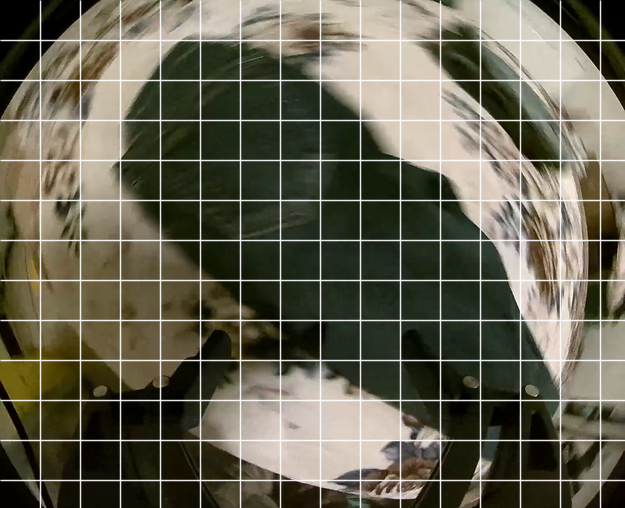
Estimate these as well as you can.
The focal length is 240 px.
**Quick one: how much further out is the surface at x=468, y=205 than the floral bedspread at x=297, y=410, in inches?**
About 2.5 inches.

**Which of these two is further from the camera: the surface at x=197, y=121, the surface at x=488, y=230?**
The surface at x=488, y=230.

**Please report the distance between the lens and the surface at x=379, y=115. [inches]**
About 8.6 inches.

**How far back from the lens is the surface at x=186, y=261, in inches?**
About 6.5 inches.

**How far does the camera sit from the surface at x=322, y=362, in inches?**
About 6.8 inches.

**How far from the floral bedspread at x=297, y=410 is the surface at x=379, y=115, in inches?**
About 11.6 inches.

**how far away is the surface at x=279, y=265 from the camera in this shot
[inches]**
About 6.9 inches.

